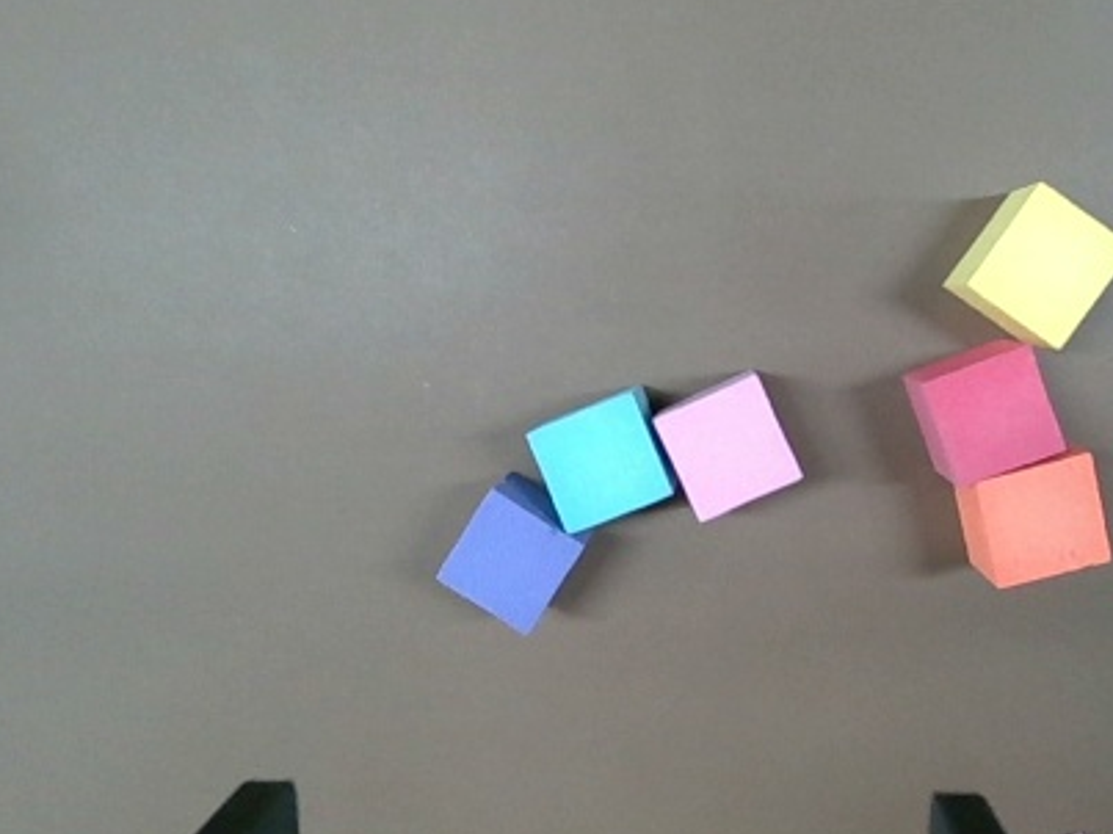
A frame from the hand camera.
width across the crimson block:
6.4 centimeters.
